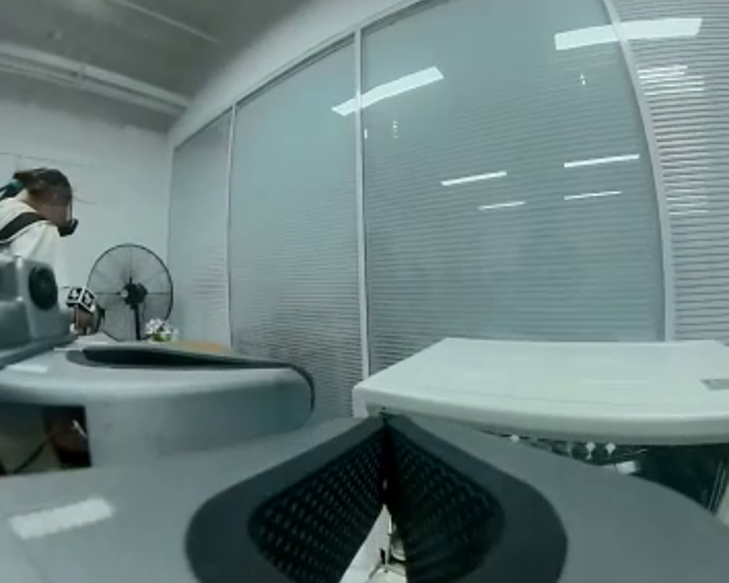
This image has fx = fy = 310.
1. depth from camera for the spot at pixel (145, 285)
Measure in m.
2.29 m
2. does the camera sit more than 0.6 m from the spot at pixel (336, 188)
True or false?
true
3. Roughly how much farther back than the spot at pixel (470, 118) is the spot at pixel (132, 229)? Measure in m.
1.36 m
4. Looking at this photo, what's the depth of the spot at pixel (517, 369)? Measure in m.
0.31 m
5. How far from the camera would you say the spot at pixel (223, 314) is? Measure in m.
1.96 m
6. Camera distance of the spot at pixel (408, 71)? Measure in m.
1.10 m
